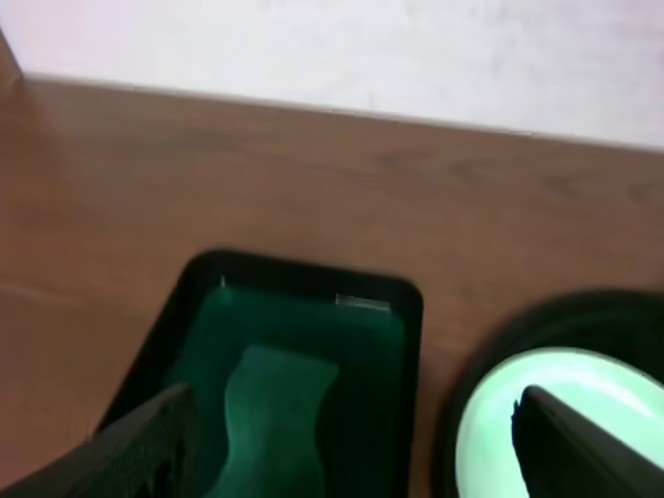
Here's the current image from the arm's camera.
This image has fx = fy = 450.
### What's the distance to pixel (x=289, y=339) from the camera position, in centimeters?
I'd estimate 36.2 cm.

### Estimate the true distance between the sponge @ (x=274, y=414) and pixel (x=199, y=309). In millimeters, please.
Best guess: 126 mm.

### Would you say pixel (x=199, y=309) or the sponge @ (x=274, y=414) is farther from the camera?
Pixel (x=199, y=309) is further.

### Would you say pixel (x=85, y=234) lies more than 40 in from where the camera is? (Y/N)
N.

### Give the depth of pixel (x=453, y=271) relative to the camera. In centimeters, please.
I'd say 41.3 cm.

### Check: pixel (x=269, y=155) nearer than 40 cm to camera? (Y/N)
N.

